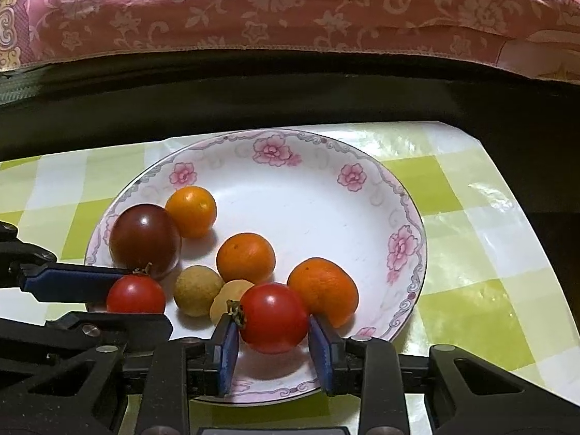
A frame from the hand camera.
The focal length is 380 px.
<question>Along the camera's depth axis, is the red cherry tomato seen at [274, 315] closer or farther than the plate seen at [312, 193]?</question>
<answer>Closer.</answer>
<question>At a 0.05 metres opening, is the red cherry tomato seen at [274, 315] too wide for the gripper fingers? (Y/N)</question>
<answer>N.</answer>
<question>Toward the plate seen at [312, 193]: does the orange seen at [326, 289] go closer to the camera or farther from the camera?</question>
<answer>Farther.</answer>
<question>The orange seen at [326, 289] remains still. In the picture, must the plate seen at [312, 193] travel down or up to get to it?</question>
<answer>Down.</answer>
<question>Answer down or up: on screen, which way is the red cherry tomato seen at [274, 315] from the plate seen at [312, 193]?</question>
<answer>Down.</answer>
